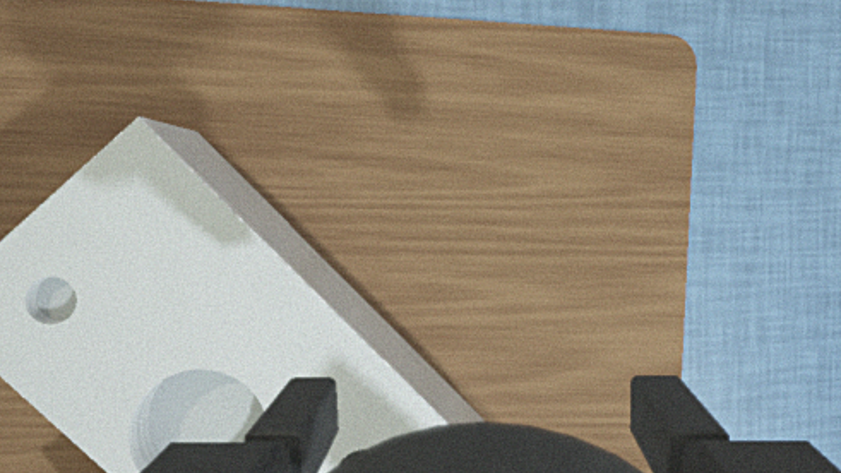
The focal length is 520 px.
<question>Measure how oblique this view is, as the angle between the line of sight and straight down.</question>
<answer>6 degrees.</answer>
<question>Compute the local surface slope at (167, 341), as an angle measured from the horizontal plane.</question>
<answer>0 degrees.</answer>
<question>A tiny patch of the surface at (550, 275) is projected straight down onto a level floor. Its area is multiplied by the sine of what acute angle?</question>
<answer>90 degrees.</answer>
